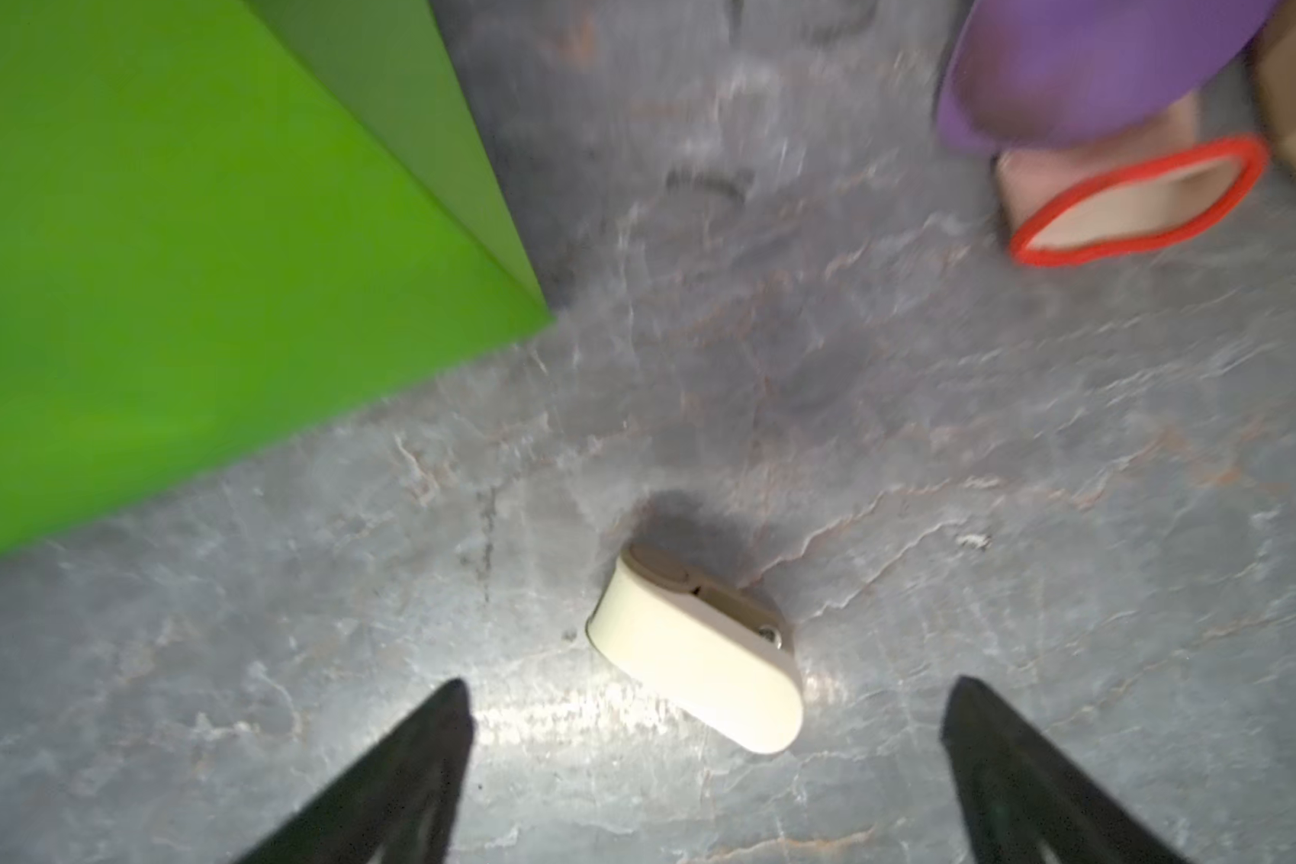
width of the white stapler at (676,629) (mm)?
Close to 41mm.
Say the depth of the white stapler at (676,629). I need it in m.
I'd say 0.145m.
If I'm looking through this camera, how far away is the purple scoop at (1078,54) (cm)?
15.9cm or so.
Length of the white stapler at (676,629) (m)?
That's around 0.065m.
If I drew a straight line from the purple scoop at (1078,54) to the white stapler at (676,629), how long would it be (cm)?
The distance is about 20.4cm.
